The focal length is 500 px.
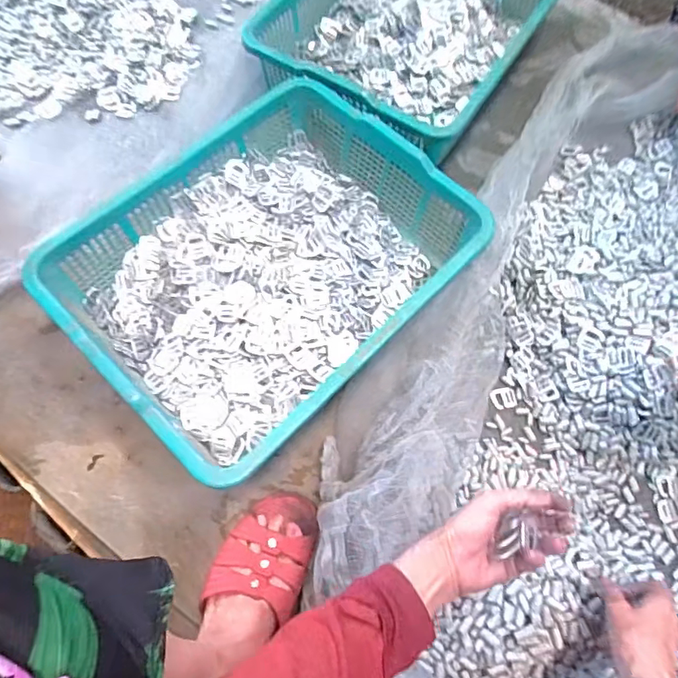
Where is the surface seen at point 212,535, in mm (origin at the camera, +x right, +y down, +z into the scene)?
(-150, 233, 589)

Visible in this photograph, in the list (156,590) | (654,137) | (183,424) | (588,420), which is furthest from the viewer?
(654,137)

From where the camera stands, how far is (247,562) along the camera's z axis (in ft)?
1.769

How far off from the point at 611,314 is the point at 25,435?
758 mm

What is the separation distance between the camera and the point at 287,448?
63.1 cm

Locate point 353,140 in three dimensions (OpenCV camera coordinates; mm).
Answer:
(21, -289, 724)

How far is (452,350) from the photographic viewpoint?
606mm

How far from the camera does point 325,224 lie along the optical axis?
69.1 centimetres

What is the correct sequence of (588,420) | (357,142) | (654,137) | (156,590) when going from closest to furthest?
(156,590) < (588,420) < (357,142) < (654,137)

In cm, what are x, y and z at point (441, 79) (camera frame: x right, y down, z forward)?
(17.7, -44.5, 85.4)

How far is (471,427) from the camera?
0.639 meters

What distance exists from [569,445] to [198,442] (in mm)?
458

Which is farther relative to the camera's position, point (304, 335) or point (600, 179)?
point (600, 179)

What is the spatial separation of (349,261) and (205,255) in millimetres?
192

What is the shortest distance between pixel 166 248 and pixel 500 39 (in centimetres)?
70.6

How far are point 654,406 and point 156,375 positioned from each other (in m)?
0.612

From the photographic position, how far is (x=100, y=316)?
2.212 feet

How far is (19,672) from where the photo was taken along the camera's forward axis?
25.0 cm

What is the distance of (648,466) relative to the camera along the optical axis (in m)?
0.625

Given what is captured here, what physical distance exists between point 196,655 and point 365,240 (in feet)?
1.729

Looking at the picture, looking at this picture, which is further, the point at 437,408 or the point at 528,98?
the point at 528,98

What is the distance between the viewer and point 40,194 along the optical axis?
2.547ft
